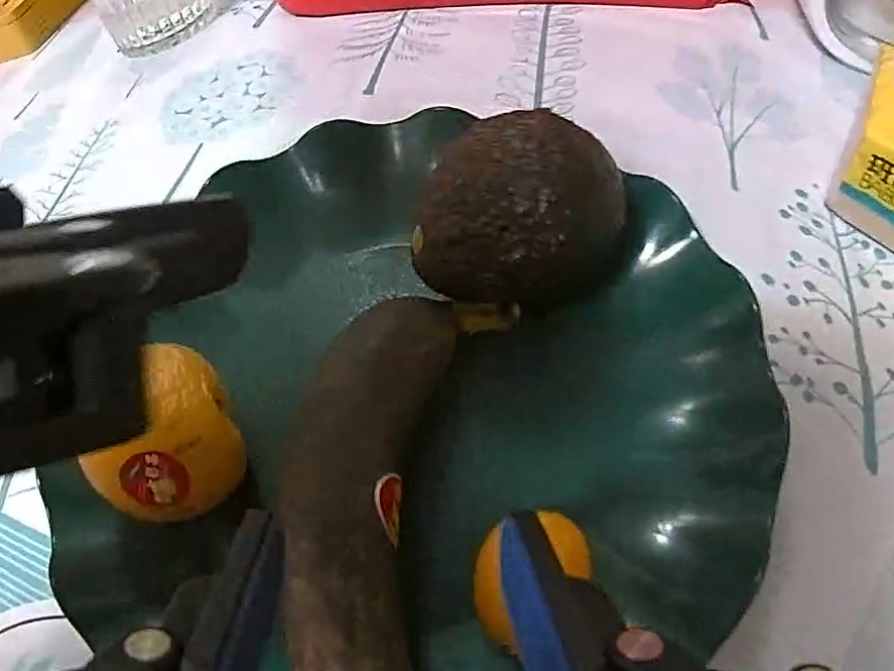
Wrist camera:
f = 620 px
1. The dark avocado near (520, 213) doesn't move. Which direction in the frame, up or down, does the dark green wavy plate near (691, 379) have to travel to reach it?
Up.
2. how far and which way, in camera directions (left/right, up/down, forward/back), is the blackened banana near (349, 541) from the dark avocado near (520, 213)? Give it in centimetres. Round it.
Left: 5 centimetres, then down: 9 centimetres, then back: 2 centimetres.
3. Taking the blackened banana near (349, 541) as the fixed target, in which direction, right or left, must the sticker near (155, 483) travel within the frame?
Right.
